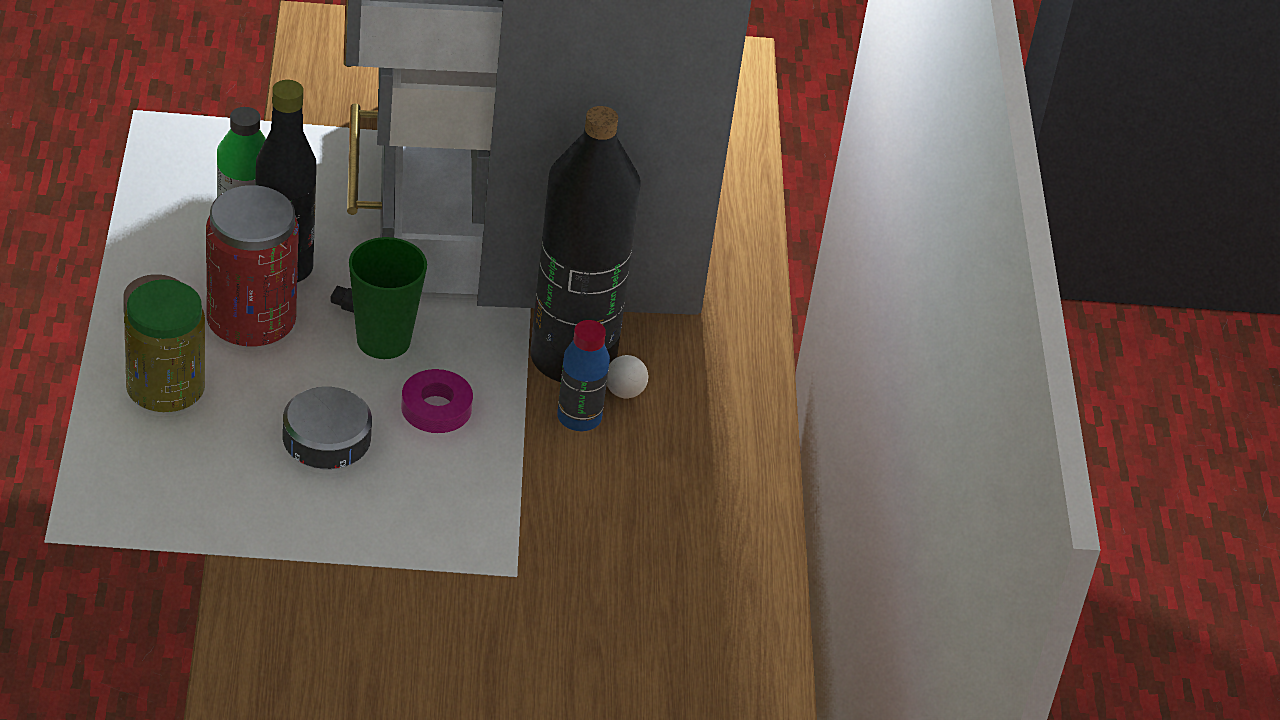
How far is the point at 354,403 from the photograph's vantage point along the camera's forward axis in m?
2.823

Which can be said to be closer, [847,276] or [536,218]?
[536,218]

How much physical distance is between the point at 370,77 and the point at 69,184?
98.5 cm

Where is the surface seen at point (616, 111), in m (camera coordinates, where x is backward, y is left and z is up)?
(-2.817, 0.023, 0.239)

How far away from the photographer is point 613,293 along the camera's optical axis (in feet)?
9.350

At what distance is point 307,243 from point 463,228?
181 mm

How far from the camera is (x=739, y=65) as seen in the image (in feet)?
9.148

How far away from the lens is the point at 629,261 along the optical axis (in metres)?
2.849

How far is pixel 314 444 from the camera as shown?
2.781 metres

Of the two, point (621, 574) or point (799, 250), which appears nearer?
point (621, 574)

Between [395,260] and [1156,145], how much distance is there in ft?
4.558

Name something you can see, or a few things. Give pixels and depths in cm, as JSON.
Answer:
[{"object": "jar", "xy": [251, 266], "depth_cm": 283.0}, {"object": "bottle", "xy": [585, 242], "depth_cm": 278.9}]

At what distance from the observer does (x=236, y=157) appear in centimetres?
293.9

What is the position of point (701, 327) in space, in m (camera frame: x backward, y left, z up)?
(-3.000, -0.063, 0.033)

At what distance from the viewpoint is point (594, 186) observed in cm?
275.4

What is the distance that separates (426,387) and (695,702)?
44.6 cm

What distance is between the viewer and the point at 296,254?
286.8 cm

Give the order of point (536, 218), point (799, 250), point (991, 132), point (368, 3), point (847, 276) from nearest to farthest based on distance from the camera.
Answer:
point (991, 132)
point (368, 3)
point (536, 218)
point (847, 276)
point (799, 250)
